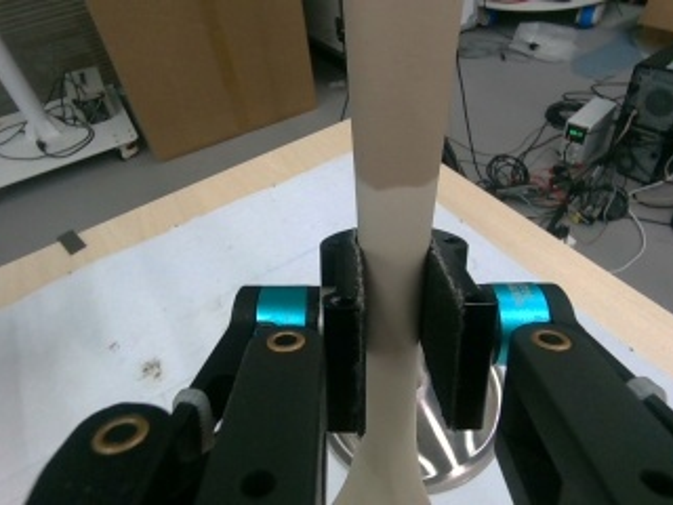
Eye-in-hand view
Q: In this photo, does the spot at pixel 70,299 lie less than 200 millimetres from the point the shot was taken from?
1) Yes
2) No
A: 2
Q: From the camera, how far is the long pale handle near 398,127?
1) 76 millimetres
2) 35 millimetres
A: 1
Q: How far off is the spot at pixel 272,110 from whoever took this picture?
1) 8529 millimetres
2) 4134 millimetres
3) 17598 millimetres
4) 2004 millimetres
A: 4
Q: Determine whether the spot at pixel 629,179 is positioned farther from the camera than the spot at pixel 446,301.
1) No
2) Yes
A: 2
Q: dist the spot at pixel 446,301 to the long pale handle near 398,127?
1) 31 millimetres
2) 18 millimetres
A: 1
